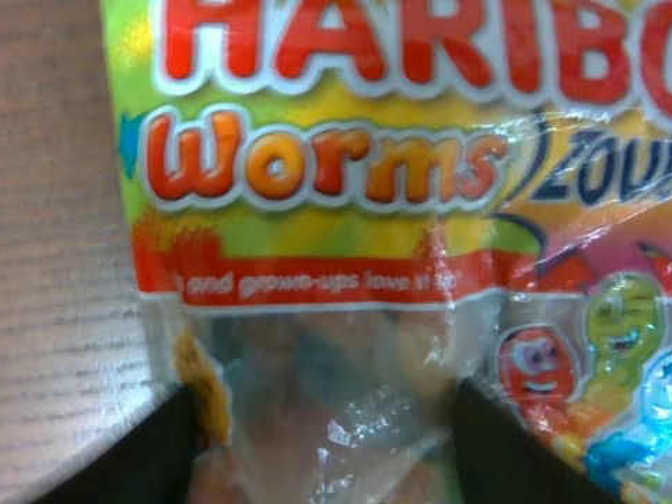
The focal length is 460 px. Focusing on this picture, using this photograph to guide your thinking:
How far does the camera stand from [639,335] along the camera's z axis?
9.0 cm

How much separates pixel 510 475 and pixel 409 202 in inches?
1.73

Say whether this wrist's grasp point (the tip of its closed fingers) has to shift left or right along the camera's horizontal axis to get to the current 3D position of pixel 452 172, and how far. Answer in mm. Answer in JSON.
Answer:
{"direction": "right", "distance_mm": 24}

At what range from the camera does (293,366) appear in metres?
0.08

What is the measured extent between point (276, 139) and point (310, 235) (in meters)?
0.02

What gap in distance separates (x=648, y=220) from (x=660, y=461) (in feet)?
0.17

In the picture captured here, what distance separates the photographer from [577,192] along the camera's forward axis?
0.08 metres

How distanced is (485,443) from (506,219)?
39mm

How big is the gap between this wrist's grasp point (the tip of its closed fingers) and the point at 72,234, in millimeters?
66

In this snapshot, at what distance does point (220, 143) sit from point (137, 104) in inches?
0.63

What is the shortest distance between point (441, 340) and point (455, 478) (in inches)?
0.98

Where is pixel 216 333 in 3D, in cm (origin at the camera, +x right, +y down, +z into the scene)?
(-2.1, 1.5, 8.0)

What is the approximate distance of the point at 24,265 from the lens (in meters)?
0.10

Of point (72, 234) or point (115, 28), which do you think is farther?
point (72, 234)

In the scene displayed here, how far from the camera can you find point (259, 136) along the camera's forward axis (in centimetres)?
7.5

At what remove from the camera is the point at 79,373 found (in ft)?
0.33

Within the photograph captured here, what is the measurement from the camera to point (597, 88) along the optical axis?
0.265ft

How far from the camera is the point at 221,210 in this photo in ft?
0.25

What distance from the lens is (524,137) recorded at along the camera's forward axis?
0.265ft

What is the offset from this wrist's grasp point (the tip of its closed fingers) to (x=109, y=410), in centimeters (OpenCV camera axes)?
(-4.8, 0.2, 0.8)

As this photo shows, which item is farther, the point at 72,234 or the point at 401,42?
the point at 72,234

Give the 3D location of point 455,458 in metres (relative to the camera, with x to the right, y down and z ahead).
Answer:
(0.020, 0.035, 0.078)

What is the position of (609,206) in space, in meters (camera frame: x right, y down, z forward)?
(0.051, -0.008, 0.086)
